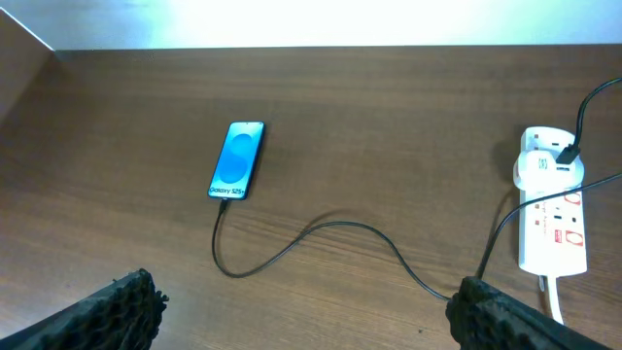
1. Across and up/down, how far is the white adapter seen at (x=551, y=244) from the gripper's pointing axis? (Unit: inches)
right: 11.6, then down: 6.5
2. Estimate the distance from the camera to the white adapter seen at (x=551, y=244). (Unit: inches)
15.0
